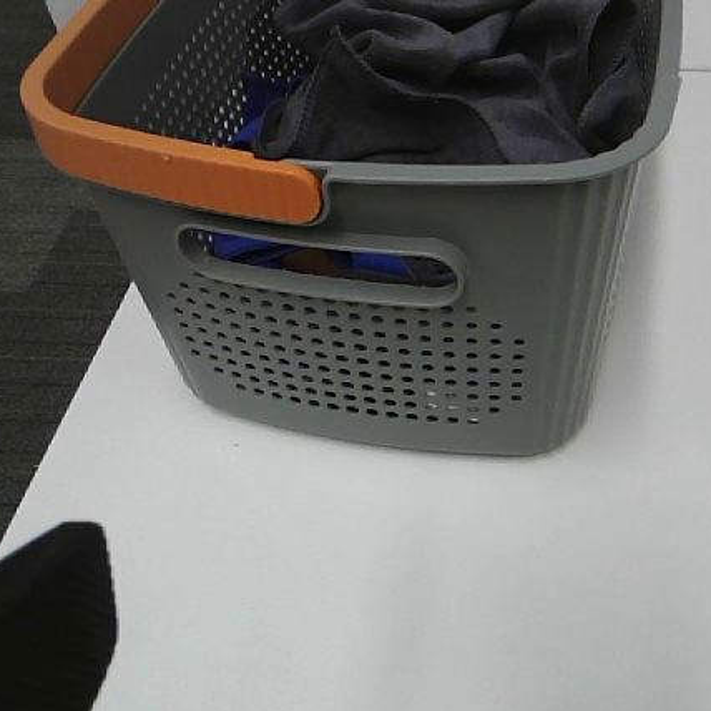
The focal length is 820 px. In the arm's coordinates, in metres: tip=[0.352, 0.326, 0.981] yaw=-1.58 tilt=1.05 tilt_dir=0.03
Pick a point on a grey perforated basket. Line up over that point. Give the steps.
Grey perforated basket: pixel (409, 341)
Spot straight below the gripper: below the picture
Offset right in the picture: about -0.018 m
Offset up in the picture: about 0.185 m
Picture right, in the arm's axes = (cos(yaw), sin(yaw)) = (cos(-1.58), sin(-1.58)) = (-0.009, -1.000)
Picture up, in the arm's axes = (-sin(yaw), cos(yaw)) = (1.000, -0.009)
Move = offset right * picture right + offset up * picture up = -0.018 * (-0.009, -1.000) + 0.185 * (1.000, -0.009) = (0.185, 0.016) m
Goal = tip + move = (0.352, 0.326) + (0.185, 0.016) = (0.537, 0.342) m
Length of the move = sqrt(0.185^2 + 0.016^2) = 0.186 m
Already lined up (within 0.02 m)? 0.186 >= 0.02, so no
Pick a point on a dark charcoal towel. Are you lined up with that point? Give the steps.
Dark charcoal towel: pixel (457, 75)
Spot straight below the gripper: below the picture
Offset right in the picture: about 0.007 m
Offset up in the picture: about 0.408 m
Picture right, in the arm's axes = (cos(yaw), sin(yaw)) = (cos(-1.58), sin(-1.58)) = (-0.009, -1.000)
Picture up, in the arm's axes = (-sin(yaw), cos(yaw)) = (1.000, -0.009)
Move = offset right * picture right + offset up * picture up = 0.007 * (-0.009, -1.000) + 0.408 * (1.000, -0.009) = (0.408, -0.011) m
Goal = tip + move = (0.352, 0.326) + (0.408, -0.011) = (0.760, 0.315) m
Length of the move = sqrt(0.408^2 + (-0.011)^2) = 0.408 m
Lined up (within 0.02 m)? 0.408 >= 0.02, so no
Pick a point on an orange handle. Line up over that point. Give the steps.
Orange handle: pixel (160, 158)
Spot straight below the gripper: below the picture
Offset right in the picture: about -0.104 m
Offset up in the picture: about 0.196 m
Picture right, in the arm's axes = (cos(yaw), sin(yaw)) = (cos(-1.58), sin(-1.58)) = (-0.009, -1.000)
Picture up, in the arm's axes = (-sin(yaw), cos(yaw)) = (1.000, -0.009)
Move = offset right * picture right + offset up * picture up = -0.104 * (-0.009, -1.000) + 0.196 * (1.000, -0.009) = (0.197, 0.102) m
Goal = tip + move = (0.352, 0.326) + (0.197, 0.102) = (0.549, 0.428) m
Length of the move = sqrt(0.197^2 + 0.102^2) = 0.222 m
Already lined up (within 0.02 m)? 0.222 >= 0.02, so no
